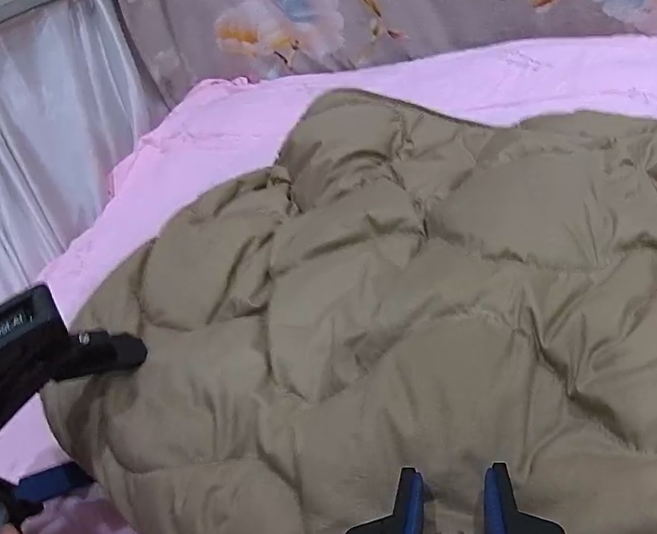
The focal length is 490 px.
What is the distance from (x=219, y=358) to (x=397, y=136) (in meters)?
0.174

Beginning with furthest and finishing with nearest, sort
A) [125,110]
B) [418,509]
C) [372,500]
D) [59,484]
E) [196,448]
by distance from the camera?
[125,110] > [59,484] > [196,448] > [372,500] > [418,509]

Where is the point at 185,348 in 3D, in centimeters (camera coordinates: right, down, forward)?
(-6.2, 3.2, 20.4)

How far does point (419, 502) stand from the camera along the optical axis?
0.323ft

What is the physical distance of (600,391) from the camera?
0.112m

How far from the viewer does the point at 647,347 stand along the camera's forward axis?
11.5cm

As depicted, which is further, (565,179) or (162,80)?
(162,80)

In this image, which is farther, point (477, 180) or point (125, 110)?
point (125, 110)

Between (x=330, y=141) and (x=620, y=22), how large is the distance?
1.909 feet

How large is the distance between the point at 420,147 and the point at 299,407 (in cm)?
17.6

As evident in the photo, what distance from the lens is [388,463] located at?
0.414 ft

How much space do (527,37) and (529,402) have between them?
72.6 cm

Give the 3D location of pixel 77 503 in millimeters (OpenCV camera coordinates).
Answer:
(-153, 121, 236)

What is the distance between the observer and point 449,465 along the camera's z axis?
118mm

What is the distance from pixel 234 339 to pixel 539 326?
4.67 inches

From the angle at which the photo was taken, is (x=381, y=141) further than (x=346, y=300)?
Yes

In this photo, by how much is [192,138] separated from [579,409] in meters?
0.742

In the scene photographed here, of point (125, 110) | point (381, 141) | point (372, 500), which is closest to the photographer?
point (372, 500)

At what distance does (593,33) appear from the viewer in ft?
2.035

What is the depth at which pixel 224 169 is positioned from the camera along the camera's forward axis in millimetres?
645

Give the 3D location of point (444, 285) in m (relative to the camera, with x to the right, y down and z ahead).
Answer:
(0.039, 0.006, 0.165)

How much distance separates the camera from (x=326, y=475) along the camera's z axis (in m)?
0.133

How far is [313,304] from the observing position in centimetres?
19.2
